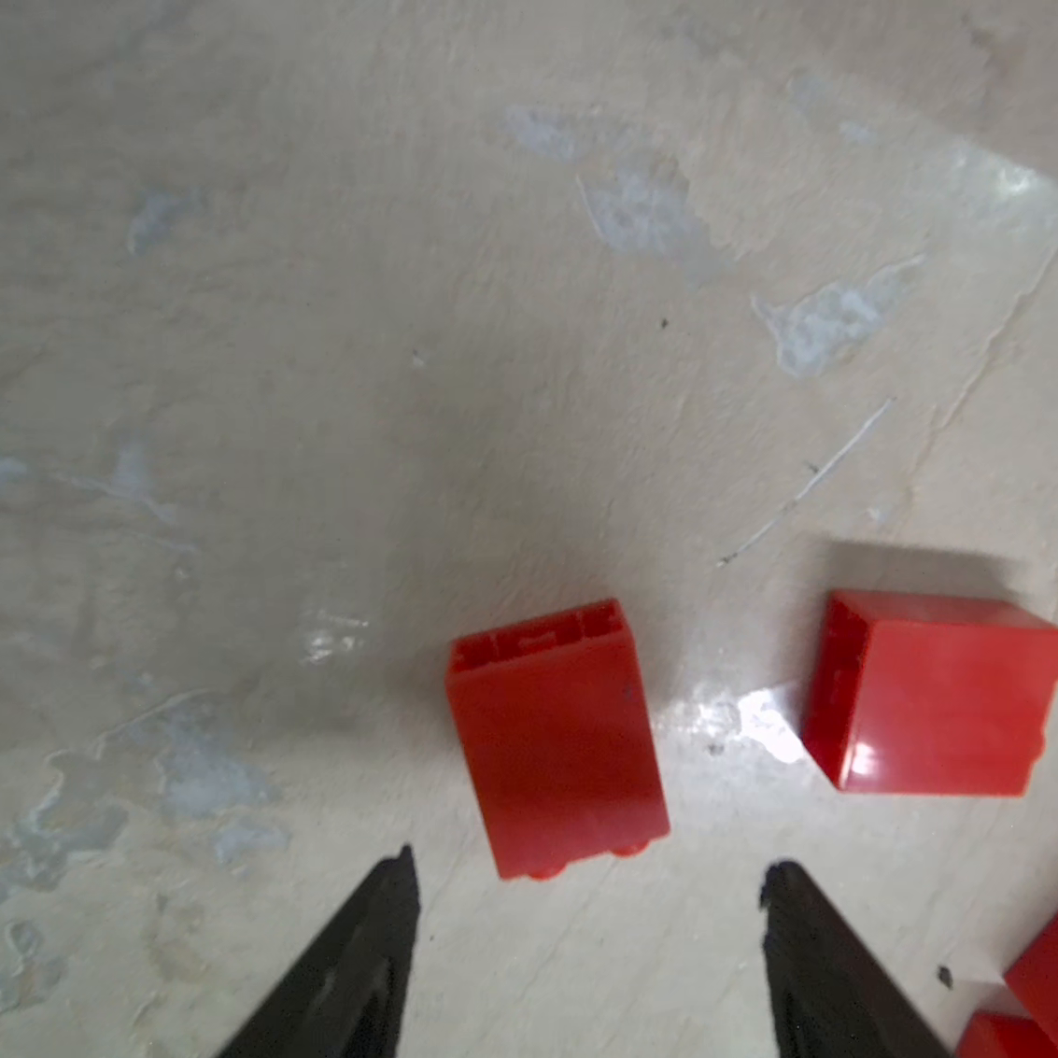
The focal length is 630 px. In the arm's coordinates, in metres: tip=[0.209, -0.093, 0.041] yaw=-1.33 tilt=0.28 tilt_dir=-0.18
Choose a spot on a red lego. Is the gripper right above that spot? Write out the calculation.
Red lego: pixel (556, 738)
Going straight down, the gripper lands at: (577, 833)
Gap right in the image ≈ -0.003 m
Gap up in the image ≈ 0.018 m
Image right, in the arm's axes = (cos(yaw), sin(yaw)) = (cos(-1.33), sin(-1.33)) = (0.238, -0.971)
Image up, in the arm's axes = (-sin(yaw), cos(yaw)) = (0.971, 0.238)
Move = gap right * image right + gap up * image up = -0.003 * (0.238, -0.971) + 0.018 * (0.971, 0.238) = (0.017, 0.007) m
Target = tip + move = (0.209, -0.093) + (0.017, 0.007) = (0.226, -0.086) m
Distance to move = sqrt(0.017^2 + 0.007^2) = 0.018 m
Lined up (within 0.02 m)? 0.018 < 0.02, so yes
